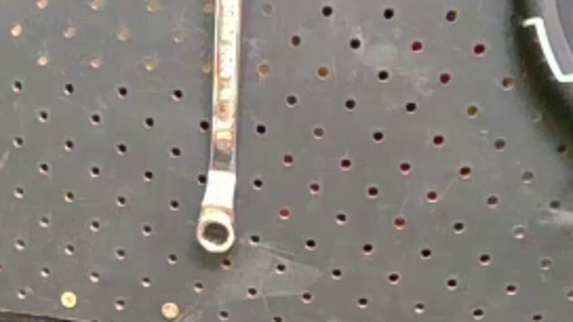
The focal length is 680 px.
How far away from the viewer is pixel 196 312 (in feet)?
1.095

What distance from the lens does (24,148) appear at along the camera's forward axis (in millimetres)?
321

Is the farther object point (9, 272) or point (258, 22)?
point (9, 272)

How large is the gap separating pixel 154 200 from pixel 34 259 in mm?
72

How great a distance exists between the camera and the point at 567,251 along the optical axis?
12.37 inches

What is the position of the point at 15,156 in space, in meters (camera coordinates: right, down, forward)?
(-0.132, -0.002, 0.323)

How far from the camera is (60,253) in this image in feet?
1.089

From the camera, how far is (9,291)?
0.338 meters

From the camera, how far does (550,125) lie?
0.997 feet

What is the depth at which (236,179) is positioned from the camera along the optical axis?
31.9cm

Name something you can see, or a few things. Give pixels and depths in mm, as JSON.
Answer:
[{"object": "wrench", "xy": [228, 26], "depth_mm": 295}]

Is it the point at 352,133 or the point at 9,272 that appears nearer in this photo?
the point at 352,133

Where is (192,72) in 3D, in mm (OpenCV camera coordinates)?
(-43, -40, 309)

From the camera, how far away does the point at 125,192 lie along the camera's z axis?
323mm

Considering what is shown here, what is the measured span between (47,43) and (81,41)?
16 mm

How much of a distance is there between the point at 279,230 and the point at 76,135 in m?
0.106

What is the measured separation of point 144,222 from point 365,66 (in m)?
0.126

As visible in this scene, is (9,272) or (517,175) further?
(9,272)
